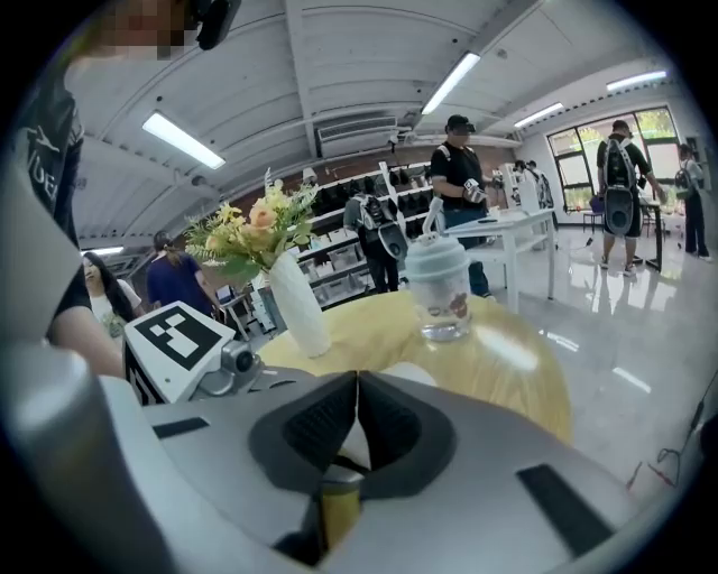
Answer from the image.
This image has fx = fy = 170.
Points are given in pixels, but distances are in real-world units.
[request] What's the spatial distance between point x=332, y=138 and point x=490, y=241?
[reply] Straight line: 2.6m.
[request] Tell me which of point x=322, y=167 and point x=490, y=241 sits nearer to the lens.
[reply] Point x=490, y=241 is in front.
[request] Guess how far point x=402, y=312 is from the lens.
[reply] 0.4m from the camera.
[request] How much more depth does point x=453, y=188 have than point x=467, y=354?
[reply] Roughly 0.9m farther from the camera.
